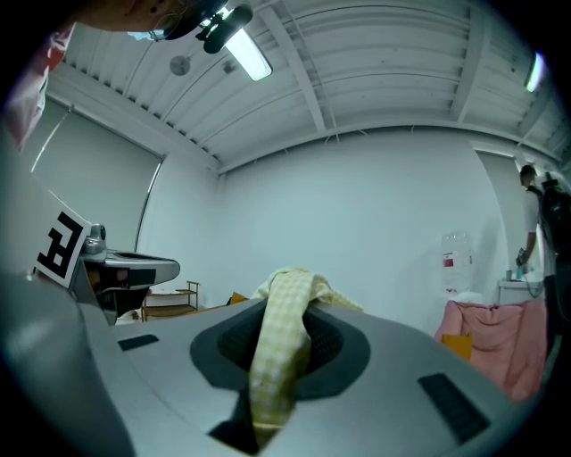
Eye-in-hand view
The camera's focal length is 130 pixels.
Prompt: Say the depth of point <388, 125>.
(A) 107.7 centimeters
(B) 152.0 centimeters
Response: (A) 107.7 centimeters

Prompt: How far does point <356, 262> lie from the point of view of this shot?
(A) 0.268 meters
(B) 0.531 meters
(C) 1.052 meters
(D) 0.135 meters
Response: (C) 1.052 meters

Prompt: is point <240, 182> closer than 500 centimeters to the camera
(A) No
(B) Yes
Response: (B) Yes

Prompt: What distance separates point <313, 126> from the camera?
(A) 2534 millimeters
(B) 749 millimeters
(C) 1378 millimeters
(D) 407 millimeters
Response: (C) 1378 millimeters

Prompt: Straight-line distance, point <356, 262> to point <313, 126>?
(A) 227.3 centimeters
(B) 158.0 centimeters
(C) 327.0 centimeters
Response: (B) 158.0 centimeters

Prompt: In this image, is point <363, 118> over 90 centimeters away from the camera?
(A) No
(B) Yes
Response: (B) Yes

